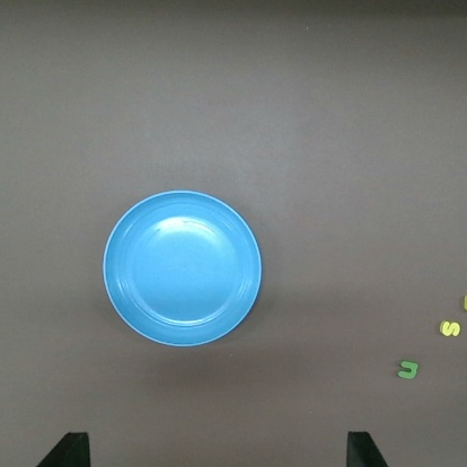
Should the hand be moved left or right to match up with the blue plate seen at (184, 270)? Looks like left.
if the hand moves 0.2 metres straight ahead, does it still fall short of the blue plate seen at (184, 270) yes
